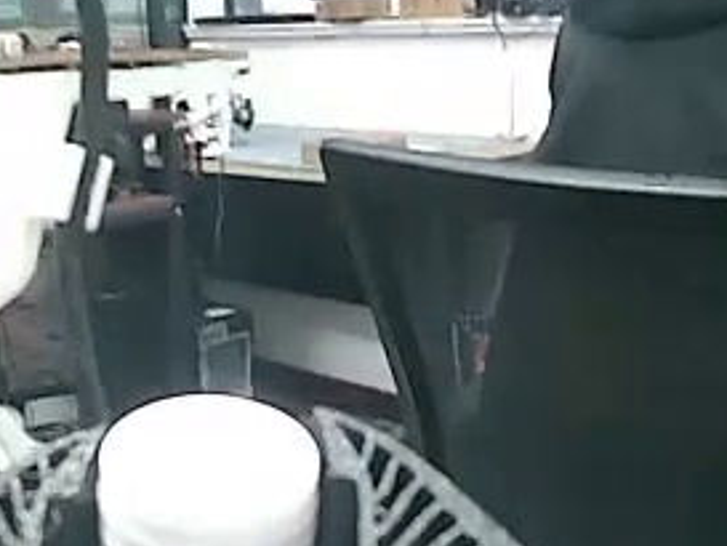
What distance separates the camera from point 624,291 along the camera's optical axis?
0.67m

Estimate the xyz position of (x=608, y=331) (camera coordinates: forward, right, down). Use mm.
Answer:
(687, 136, 33)

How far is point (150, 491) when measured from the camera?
0.376 ft

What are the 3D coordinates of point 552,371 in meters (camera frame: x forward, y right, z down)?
(0.719, 0.110, 0.058)

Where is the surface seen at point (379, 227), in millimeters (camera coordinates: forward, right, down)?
(802, 11, -30)

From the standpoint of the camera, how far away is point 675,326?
661mm

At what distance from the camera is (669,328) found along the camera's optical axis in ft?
2.18

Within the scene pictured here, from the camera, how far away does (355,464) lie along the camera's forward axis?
122mm

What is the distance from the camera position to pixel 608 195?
652 millimetres

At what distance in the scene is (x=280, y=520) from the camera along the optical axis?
0.382ft

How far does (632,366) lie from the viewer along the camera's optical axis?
2.254ft

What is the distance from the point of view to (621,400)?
2.281 feet
